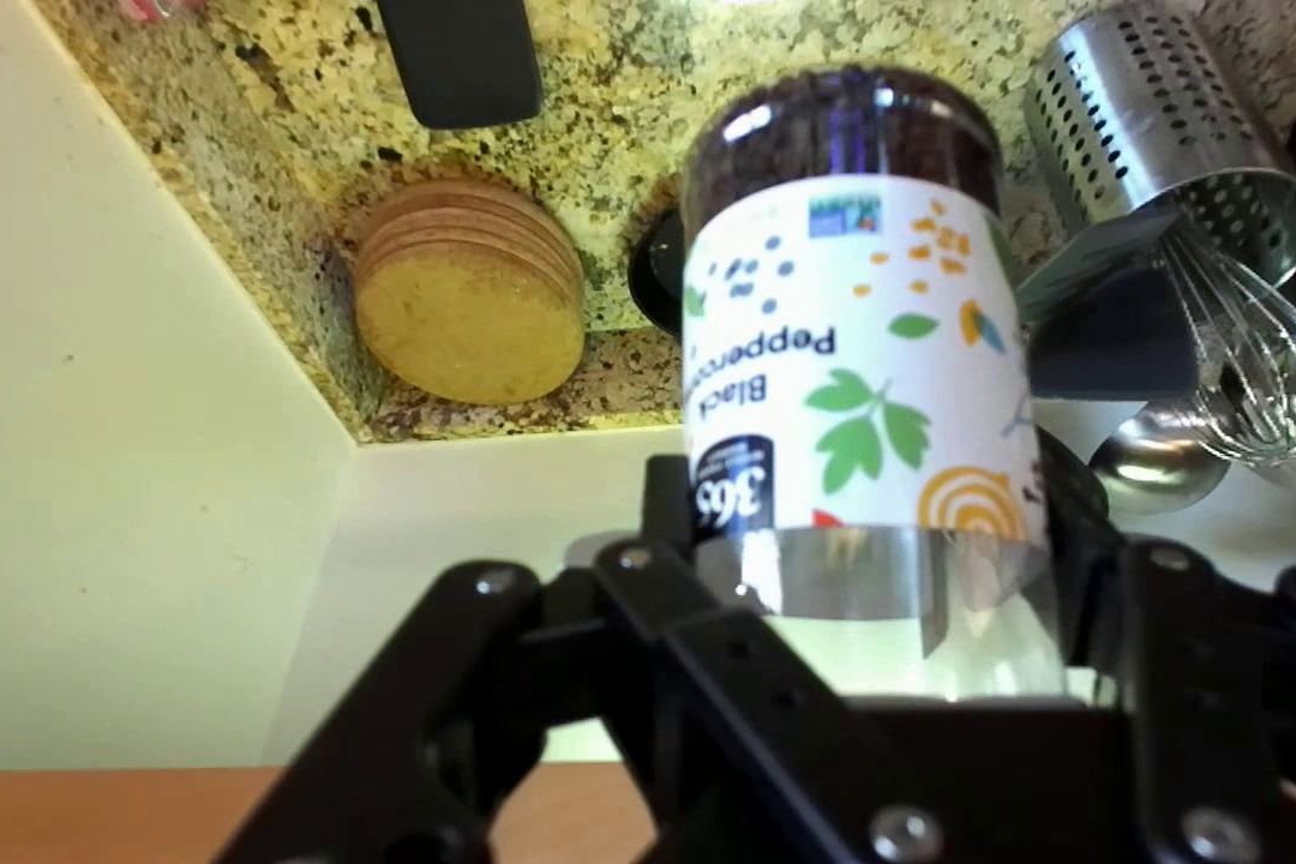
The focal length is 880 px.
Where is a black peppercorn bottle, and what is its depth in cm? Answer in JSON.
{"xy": [858, 403], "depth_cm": 13.1}
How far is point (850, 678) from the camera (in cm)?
12.1
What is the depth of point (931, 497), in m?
0.125
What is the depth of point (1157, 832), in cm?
7.1
